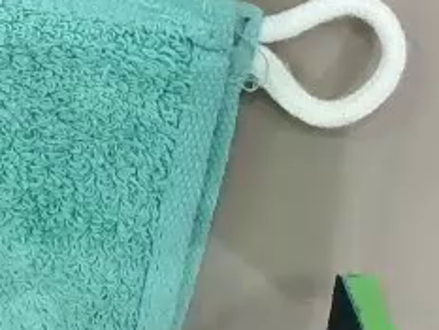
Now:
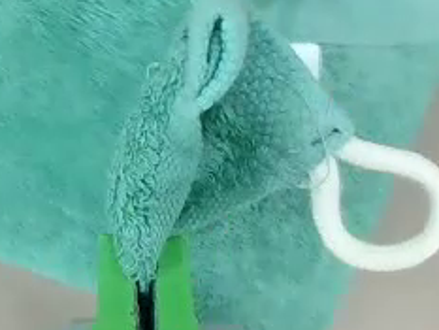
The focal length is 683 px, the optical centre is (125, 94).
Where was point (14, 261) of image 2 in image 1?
out of view
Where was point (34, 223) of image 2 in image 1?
out of view
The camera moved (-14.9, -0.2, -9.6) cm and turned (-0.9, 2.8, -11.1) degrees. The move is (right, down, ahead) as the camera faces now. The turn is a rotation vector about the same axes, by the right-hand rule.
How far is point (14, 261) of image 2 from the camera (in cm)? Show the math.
Same point in image 1: out of view, so can't triangulate
Estimated depth ≈ 27.7 cm
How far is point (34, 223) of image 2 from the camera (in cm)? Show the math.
Same point in image 1: out of view, so can't triangulate
Estimated depth ≈ 26.9 cm
